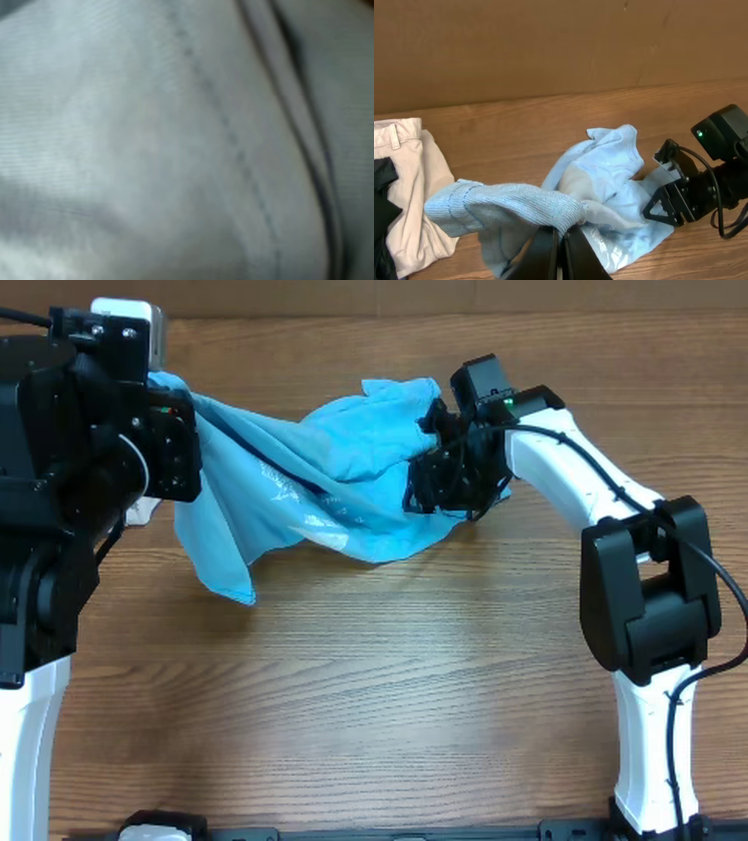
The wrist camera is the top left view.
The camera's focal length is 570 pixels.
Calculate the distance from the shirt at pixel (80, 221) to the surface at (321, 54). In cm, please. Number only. 5.1
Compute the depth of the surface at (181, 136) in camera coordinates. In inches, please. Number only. 3.6
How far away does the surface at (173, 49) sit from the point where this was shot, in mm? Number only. 89
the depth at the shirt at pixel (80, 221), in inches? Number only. 4.0
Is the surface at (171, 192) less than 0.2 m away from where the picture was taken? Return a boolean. True
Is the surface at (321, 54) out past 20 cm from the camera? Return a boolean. False
